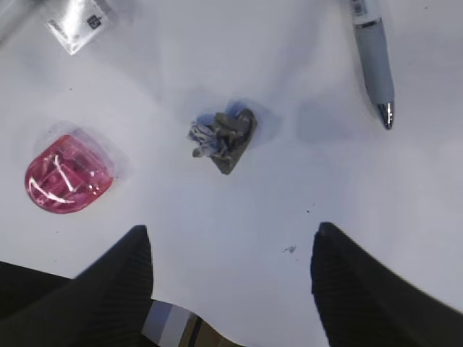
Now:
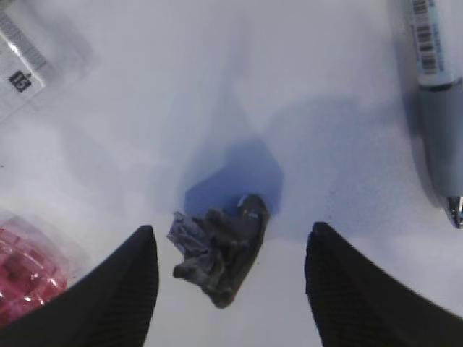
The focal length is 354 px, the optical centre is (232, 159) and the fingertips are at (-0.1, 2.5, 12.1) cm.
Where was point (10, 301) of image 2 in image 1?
[76, 186]
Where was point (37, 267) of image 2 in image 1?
[95, 164]
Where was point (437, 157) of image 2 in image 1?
[368, 75]
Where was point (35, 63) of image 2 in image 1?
[105, 10]
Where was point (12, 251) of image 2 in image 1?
[78, 150]
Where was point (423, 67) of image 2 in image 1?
[355, 11]
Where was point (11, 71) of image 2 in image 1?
[88, 15]
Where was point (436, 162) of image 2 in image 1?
[368, 79]
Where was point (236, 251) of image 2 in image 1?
[234, 138]
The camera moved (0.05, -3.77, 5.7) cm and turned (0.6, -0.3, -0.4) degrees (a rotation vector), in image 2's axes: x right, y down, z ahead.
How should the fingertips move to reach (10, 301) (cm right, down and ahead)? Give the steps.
In image 1: (76, 186)
Lens distortion: small
Corrected for the turn = (76, 186) rotated by (-0.6, 0.3, 0.4) degrees = (78, 189)
Shift in y = 189 - 301 = -112 px
Pixels from centre = 189 - 159 = 30 px
Depth = (focal length × move down - pixels from centre × move ahead) / shift = (354 × (-3.77) - 30 × 5.7) / (-112) = (-1334.58 - 171) / (-112) = -1505.58 / (-112) = 13.4 cm
Right of the camera = (x - centre x) × depth / focal length = (10 - 232) × 13.4 / 354 = -8.4 cm
Down from the camera = (y - centre y) × depth / focal length = (301 - 159) × 13.4 / 354 = 5.4 cm
From the fingertips = (right, down, depth) - fingertips = (-8.4, 5.4, 13.4) - (-0.1, 2.5, 12.1) = (-8.3, 2.9, 1.3) cm
Is that point where the fingertips would close? no
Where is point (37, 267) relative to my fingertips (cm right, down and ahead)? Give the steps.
In image 1: (95, 164)
Lens distortion: small
Corrected for the turn = (95, 164) rotated by (-0.6, 0.3, 0.4) degrees = (97, 167)
Shift in y = 167 - 267 = -100 px
Pixels from centre = 167 - 159 = 8 px
Depth = (focal length × move down - pixels from centre × move ahead) / shift = (354 × (-3.77) - 8 × 5.7) / (-100) = (-1334.58 - 45.6) / (-100) = -1380.18 / (-100) = 13.8 cm
Right of the camera = (x - centre x) × depth / focal length = (37 - 232) × 13.8 / 354 = -7.6 cm
Down from the camera = (y - centre y) × depth / focal length = (267 - 159) × 13.8 / 354 = 4.2 cm
From the fingertips = (right, down, depth) - fingertips = (-7.6, 4.2, 13.8) - (-0.1, 2.5, 12.1) = (-7.5, 1.7, 1.7) cm
Is that point where the fingertips would close? no
